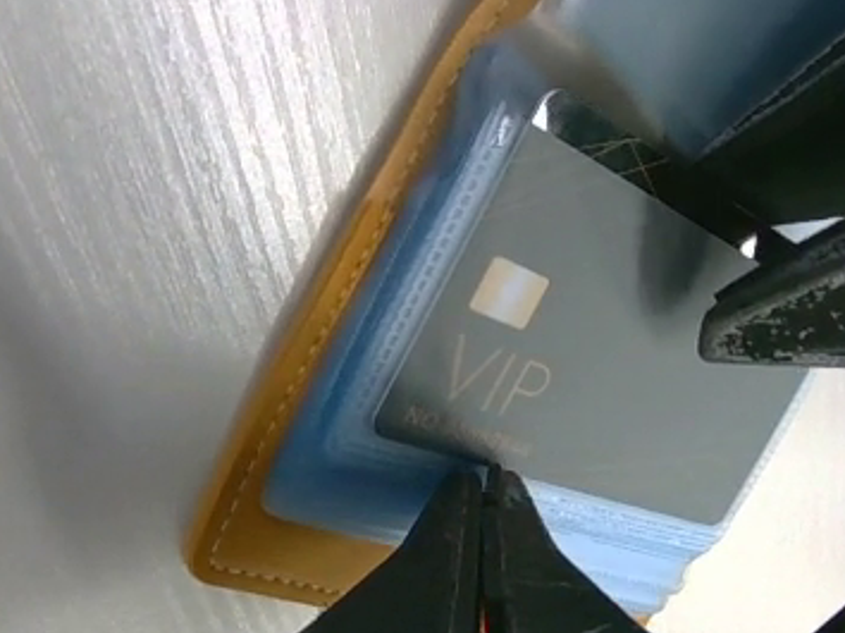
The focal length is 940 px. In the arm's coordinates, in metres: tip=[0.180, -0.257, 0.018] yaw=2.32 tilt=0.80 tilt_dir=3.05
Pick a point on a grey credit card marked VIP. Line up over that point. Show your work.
Grey credit card marked VIP: pixel (552, 366)
Spot straight below the gripper: (451, 473)
Gap right in the picture ≈ 0.011 m
Gap up in the picture ≈ 0.020 m
Picture right, in the arm's axes = (cos(yaw), sin(yaw)) = (cos(2.32), sin(2.32)) = (-0.681, 0.732)
Picture up, in the arm's axes = (-sin(yaw), cos(yaw)) = (-0.732, -0.681)
Move = gap right · picture right + gap up · picture up = 0.011 · (-0.681, 0.732) + 0.020 · (-0.732, -0.681) = (-0.022, -0.006) m
Goal = tip + move = (0.180, -0.257) + (-0.022, -0.006) = (0.158, -0.263) m
Distance to move = √((-0.022)² + (-0.006)²) = 0.023 m
Already lined up (within 0.02 m)? 0.023 ≥ 0.02, so no
